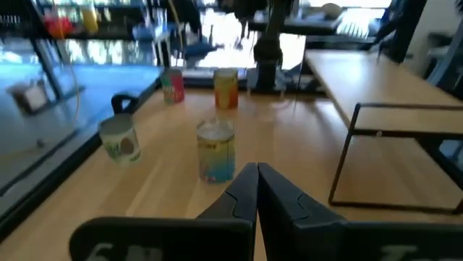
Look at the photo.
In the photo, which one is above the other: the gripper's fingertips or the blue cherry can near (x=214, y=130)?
the blue cherry can near (x=214, y=130)
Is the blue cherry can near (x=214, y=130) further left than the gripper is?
yes
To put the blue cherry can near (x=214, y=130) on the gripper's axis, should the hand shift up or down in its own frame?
down
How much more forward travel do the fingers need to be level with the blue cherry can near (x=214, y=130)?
roughly 27.9 centimetres
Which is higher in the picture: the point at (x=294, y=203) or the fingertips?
the fingertips
